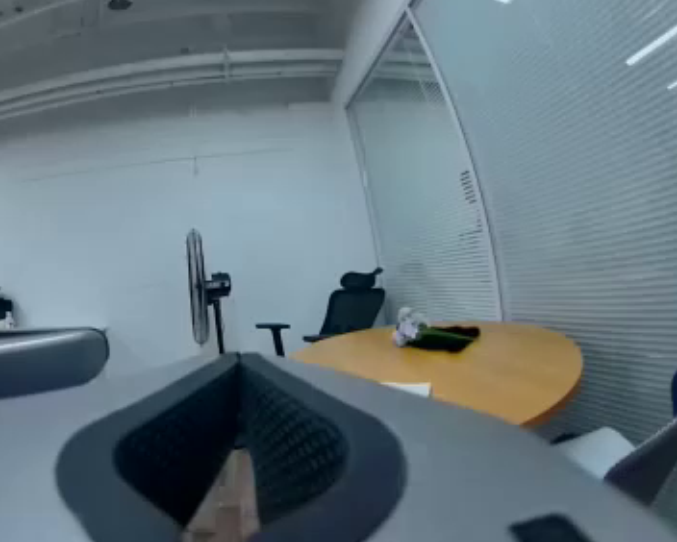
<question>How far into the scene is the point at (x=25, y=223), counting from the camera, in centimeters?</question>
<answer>159.2 cm or so.</answer>
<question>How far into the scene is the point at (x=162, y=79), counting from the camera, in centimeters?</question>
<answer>168.0 cm or so.</answer>
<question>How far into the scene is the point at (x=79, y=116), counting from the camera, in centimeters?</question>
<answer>175.7 cm or so.</answer>
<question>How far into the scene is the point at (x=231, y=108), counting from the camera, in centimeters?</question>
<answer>226.7 cm or so.</answer>
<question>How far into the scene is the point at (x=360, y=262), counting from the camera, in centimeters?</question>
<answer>251.2 cm or so.</answer>
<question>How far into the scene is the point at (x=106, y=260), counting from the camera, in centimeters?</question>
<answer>188.1 cm or so.</answer>
